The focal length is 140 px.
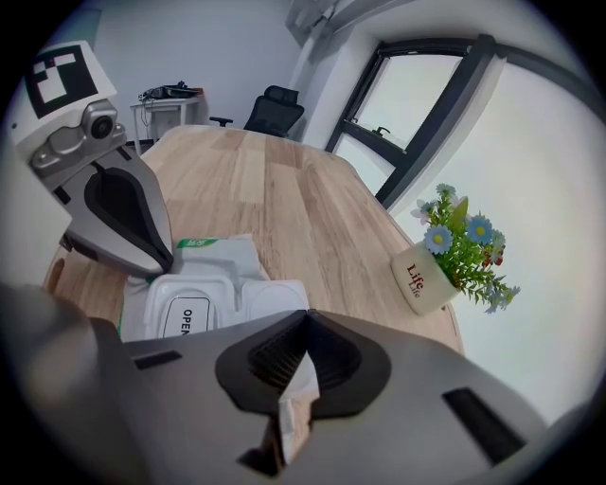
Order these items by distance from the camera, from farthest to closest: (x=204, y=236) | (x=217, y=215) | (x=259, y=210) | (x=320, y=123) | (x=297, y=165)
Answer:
1. (x=320, y=123)
2. (x=297, y=165)
3. (x=259, y=210)
4. (x=217, y=215)
5. (x=204, y=236)

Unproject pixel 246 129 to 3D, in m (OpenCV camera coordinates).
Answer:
(-0.616, -1.132, 1.149)

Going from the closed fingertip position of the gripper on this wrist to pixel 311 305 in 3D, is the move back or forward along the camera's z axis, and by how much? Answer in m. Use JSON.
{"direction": "forward", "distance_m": 0.047}

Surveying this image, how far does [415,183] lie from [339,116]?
1002 millimetres

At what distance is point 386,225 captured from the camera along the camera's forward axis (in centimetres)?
35.1

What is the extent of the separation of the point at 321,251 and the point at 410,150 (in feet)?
2.499

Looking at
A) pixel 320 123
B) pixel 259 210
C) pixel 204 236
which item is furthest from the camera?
pixel 320 123

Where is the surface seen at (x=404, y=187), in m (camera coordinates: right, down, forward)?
(0.515, -0.295, 0.652)

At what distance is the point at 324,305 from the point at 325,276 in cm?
4.0

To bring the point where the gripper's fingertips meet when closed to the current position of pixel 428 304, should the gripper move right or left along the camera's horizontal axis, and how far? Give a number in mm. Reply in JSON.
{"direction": "right", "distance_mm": 200}

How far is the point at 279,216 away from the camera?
0.743 ft

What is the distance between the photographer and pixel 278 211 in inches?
9.16

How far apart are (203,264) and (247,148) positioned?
0.410 metres

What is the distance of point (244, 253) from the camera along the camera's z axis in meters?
0.120

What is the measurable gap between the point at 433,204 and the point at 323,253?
226mm

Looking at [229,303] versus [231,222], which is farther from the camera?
[231,222]

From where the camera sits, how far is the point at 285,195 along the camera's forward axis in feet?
0.883

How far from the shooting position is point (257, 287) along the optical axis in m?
0.107

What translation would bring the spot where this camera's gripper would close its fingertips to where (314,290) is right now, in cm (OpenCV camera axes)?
(1.5, 0.5, 6.1)

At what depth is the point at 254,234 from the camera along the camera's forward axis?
0.612ft

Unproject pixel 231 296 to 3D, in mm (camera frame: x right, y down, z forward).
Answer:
(-56, 39, 94)

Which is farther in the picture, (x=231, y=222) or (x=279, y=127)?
(x=279, y=127)

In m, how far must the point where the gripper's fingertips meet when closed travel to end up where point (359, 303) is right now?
0.107

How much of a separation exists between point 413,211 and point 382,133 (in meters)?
0.926

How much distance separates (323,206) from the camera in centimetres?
29.1

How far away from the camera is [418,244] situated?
8.38 inches

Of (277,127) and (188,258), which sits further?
(277,127)
